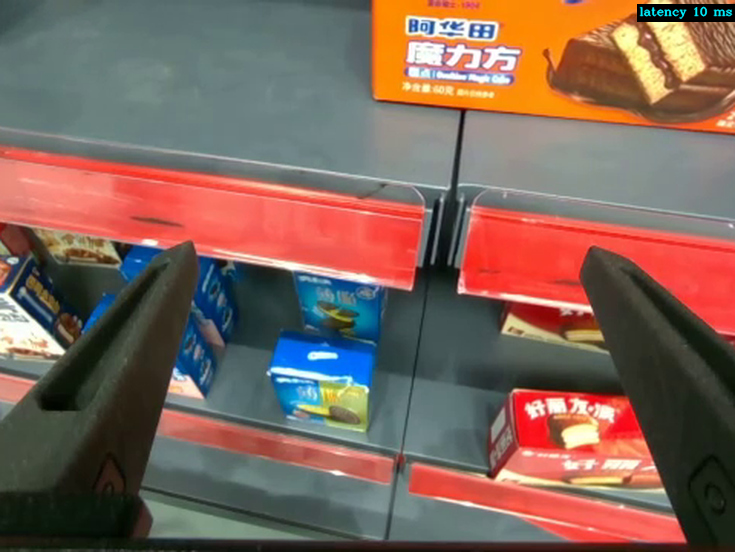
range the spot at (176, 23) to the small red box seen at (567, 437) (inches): 17.7
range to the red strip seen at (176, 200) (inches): 9.3
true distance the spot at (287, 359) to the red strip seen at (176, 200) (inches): 10.7
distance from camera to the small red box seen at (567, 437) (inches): 17.9
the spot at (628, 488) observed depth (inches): 19.9
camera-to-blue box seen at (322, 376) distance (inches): 18.7
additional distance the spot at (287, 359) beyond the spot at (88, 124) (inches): 9.4
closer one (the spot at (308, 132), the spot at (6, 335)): spot at (308, 132)
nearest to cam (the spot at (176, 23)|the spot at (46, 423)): spot at (46, 423)
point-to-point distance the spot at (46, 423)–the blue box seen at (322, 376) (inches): 16.1
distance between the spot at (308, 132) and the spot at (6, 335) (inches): 20.6
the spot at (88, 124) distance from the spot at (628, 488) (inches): 22.1
